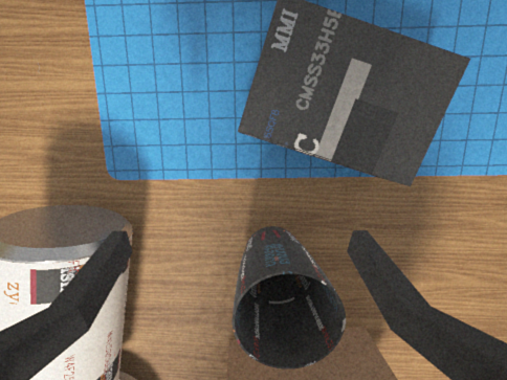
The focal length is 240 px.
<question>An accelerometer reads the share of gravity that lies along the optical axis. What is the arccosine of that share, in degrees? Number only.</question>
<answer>12</answer>
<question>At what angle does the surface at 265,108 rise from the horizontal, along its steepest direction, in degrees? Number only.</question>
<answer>0</answer>
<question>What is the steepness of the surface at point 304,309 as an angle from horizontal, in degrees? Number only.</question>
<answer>86</answer>
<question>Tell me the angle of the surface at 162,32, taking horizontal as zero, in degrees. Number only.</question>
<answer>0</answer>
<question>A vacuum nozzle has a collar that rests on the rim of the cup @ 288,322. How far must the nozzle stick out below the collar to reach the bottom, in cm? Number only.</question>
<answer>6</answer>
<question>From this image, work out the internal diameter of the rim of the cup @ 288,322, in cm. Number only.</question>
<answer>5</answer>
